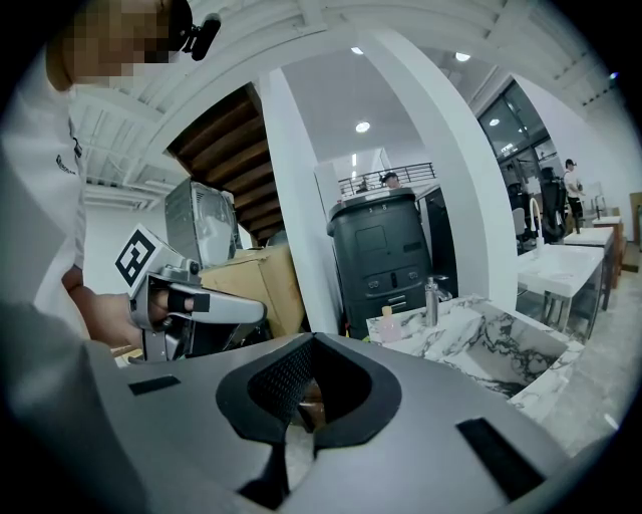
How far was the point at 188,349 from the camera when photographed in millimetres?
142

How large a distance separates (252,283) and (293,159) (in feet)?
2.857

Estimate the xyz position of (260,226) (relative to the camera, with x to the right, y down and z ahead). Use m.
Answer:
(-1.063, -0.597, 2.617)

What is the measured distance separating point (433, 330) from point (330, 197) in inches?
68.76

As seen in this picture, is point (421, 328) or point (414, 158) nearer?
point (421, 328)

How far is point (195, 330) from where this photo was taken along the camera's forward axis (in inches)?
5.85

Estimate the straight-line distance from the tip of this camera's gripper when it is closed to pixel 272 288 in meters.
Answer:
0.582

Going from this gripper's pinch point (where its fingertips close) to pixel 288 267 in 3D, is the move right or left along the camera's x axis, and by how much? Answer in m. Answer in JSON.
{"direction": "left", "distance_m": 0.159}

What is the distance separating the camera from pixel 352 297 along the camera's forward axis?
875 millimetres

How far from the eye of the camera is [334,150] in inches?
161.06

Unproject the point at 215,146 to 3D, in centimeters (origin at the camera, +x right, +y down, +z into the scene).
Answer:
(-129.0, -140.8, 141.1)

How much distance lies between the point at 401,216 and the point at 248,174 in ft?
6.639

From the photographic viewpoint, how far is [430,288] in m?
0.412

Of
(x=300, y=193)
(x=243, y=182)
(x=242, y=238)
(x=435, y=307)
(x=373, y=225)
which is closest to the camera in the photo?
(x=435, y=307)

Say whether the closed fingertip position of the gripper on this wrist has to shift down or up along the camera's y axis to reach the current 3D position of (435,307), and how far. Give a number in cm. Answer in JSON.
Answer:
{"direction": "down", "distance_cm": 10.3}

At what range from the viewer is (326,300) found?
0.952 metres

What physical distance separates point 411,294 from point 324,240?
84.7 cm

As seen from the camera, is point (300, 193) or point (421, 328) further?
point (300, 193)

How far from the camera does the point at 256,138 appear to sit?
1454mm

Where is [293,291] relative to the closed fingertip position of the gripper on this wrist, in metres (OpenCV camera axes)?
(-0.133, 0.122, 0.705)

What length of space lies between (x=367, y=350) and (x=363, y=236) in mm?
782

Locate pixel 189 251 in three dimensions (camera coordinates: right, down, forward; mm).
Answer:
(-1108, -68, 1067)

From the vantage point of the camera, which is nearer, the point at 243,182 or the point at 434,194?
the point at 434,194

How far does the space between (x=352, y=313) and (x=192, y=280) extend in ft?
2.848

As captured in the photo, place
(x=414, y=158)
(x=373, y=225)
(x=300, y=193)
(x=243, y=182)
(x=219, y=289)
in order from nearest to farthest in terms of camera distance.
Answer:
(x=219, y=289) → (x=373, y=225) → (x=300, y=193) → (x=243, y=182) → (x=414, y=158)

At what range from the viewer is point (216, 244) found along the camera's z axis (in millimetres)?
1196

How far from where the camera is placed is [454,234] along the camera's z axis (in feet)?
2.036
